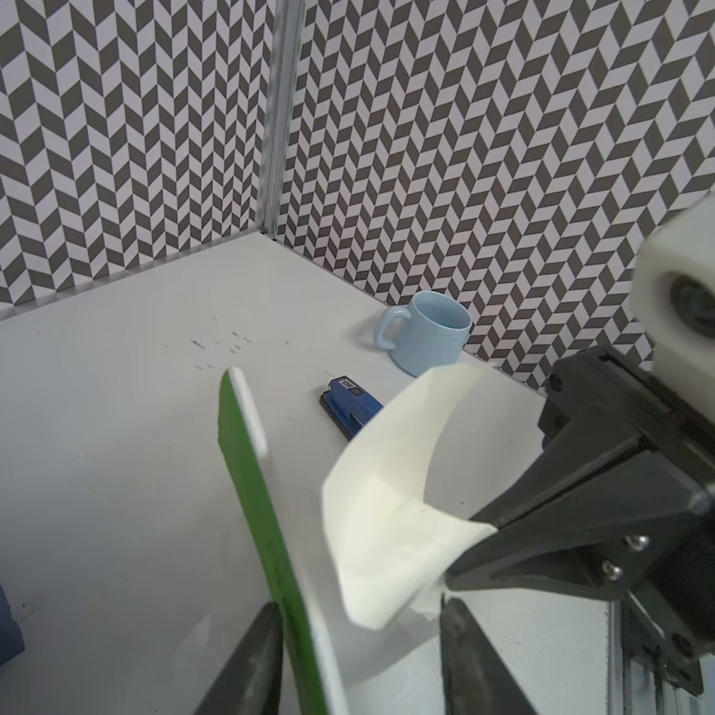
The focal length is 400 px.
<question>Right or left: which way to slide the gripper toward the green bag seen at (250, 495)?</question>
<answer>left</answer>
<question>How far is it, along the gripper's heading, from the fingertips to the green bag seen at (250, 495)? (in cm) Digits only.</question>
<answer>1.6</answer>
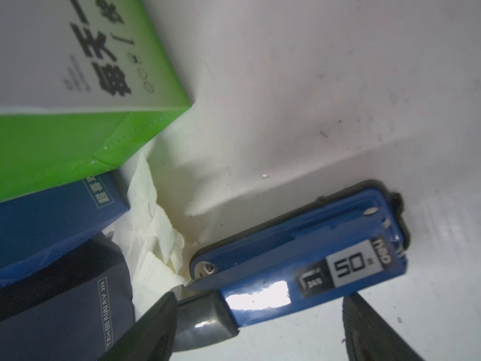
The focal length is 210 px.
<question>Right or left: which way to slide the gripper toward the blue-black stapler seen at (290, 272)?</question>
<answer>right</answer>
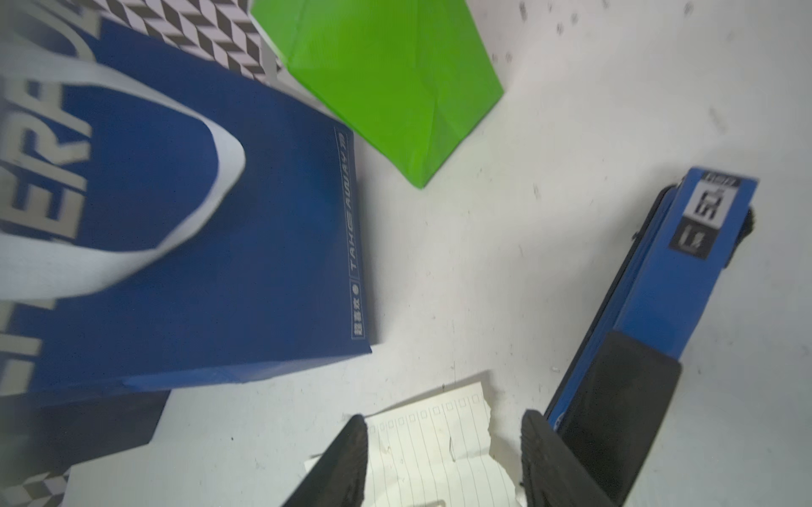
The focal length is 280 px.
<question>Right or left: which way to slide the gripper toward the blue-and-black stapler seen at (659, 285)?</question>
<answer>right</answer>
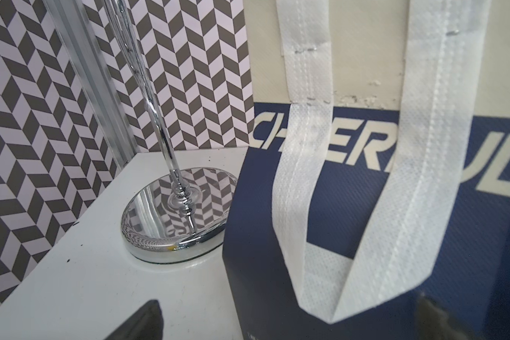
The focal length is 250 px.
<question>Right or left: which way to slide the gripper toward the white handle seen at (403, 192)?</question>
<answer>right</answer>
